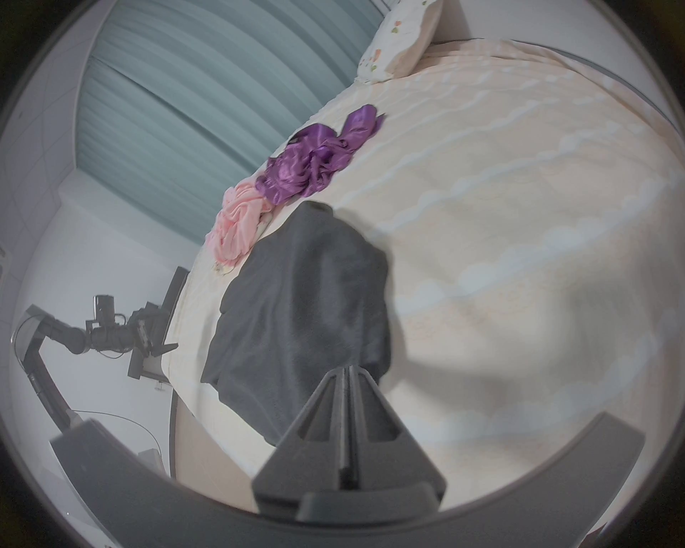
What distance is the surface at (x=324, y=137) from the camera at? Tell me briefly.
0.292 meters from the camera.
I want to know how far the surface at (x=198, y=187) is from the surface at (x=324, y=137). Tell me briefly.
They're about 2.112 meters apart.
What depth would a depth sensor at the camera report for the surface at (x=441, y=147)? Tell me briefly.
About 0.158 meters from the camera.
